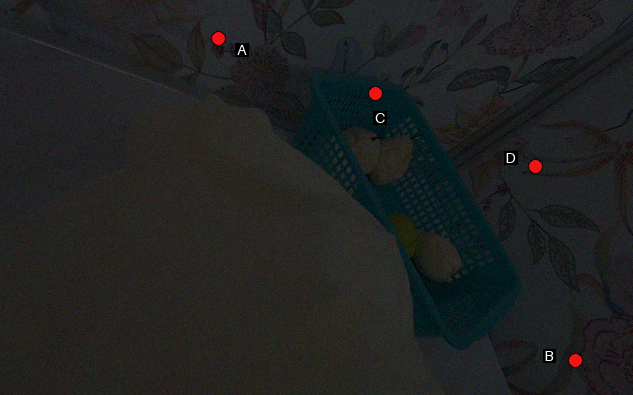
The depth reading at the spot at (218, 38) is 50 cm.
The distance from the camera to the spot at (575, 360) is 66 cm.
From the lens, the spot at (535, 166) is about 76 cm away.
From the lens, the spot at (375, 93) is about 63 cm away.
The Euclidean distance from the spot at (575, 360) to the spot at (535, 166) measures 31 cm.
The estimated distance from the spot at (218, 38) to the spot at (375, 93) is 25 cm.
